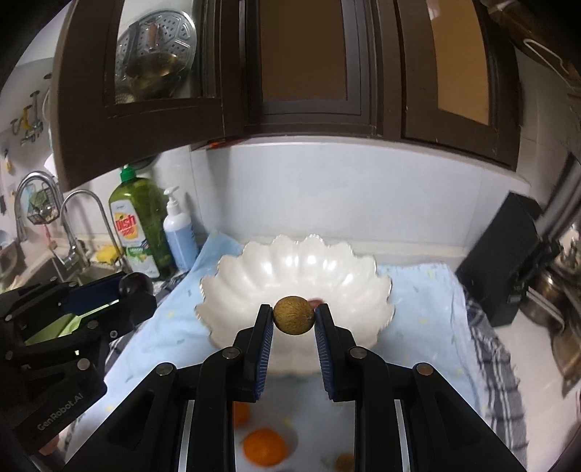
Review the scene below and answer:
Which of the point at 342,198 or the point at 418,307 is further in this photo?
the point at 342,198

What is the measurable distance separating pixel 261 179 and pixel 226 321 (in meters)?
0.254

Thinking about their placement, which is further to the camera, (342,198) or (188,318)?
(342,198)

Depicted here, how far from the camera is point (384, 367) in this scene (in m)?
0.069

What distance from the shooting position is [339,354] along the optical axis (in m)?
0.079

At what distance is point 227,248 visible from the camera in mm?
459

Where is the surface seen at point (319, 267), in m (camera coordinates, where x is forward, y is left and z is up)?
(0.415, -0.047, -0.033)

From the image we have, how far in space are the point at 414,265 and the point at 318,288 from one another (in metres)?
0.215

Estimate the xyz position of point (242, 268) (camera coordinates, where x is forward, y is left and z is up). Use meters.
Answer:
(0.396, 0.093, -0.034)

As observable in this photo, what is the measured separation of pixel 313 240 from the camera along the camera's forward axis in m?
0.430

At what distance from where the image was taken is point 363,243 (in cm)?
43.9

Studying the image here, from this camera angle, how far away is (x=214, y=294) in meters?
0.331

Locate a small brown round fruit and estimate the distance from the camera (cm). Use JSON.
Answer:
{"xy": [293, 314], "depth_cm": 11.3}

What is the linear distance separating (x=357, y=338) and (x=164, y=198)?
1.464 feet

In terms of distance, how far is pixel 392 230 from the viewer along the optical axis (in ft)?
1.366

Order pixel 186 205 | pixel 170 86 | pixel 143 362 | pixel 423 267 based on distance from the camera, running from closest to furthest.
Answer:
pixel 143 362 → pixel 170 86 → pixel 423 267 → pixel 186 205

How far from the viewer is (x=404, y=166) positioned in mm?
345

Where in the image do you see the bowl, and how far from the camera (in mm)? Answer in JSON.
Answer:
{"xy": [254, 280], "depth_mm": 404}

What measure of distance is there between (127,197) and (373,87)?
0.551 metres
